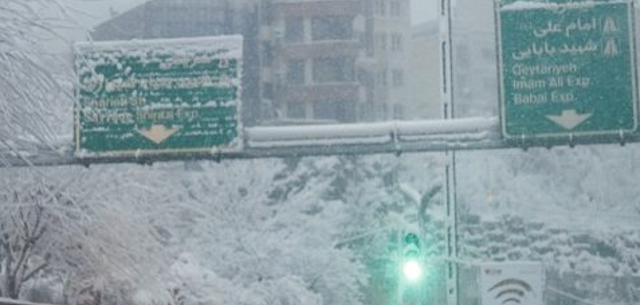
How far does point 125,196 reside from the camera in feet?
154

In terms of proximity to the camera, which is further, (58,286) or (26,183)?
(58,286)

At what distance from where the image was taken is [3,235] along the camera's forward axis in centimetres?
4444

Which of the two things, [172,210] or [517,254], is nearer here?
[172,210]

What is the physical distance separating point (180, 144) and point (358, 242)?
140 ft

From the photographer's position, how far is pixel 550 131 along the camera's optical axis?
90.6 ft

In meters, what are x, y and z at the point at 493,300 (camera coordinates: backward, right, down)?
(-33.05, 4.17, 3.55)

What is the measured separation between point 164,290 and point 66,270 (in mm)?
5314

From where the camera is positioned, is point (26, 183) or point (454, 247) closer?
point (454, 247)

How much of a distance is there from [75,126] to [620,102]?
11487 mm

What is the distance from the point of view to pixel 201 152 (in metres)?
29.1

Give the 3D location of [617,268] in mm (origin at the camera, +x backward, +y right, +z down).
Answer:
(-68576, 14877, 5758)

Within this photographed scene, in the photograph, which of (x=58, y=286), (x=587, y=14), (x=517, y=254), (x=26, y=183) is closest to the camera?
(x=587, y=14)

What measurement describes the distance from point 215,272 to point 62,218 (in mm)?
16925

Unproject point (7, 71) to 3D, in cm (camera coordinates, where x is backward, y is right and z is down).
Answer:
(-2158, -496, -128)

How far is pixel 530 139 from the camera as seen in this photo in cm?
2779

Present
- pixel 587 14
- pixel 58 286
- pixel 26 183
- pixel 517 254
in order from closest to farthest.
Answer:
pixel 587 14 < pixel 26 183 < pixel 58 286 < pixel 517 254

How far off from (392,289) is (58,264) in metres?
27.2

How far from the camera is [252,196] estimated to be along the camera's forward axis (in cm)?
6280

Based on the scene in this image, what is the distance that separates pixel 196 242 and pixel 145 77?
3247 cm

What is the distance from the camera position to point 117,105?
96.3ft

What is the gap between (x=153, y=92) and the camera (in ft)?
96.5

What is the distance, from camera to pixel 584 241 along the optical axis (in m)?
72.1
